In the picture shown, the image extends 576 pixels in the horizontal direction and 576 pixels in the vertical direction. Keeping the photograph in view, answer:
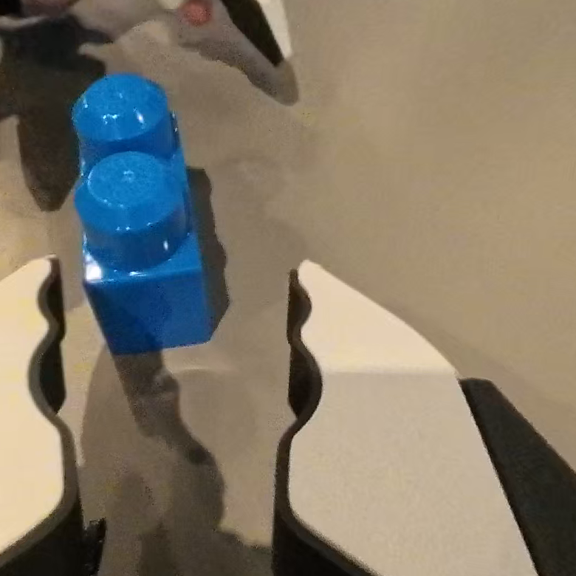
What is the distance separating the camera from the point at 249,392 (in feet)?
0.571

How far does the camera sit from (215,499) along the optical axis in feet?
0.510

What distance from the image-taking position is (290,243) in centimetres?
20.7

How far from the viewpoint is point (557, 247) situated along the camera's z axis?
0.211 m

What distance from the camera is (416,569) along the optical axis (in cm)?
6.7

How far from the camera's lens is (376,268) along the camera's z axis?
203mm

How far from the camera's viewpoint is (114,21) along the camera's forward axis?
0.279 metres

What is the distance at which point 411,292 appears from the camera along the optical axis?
0.650ft
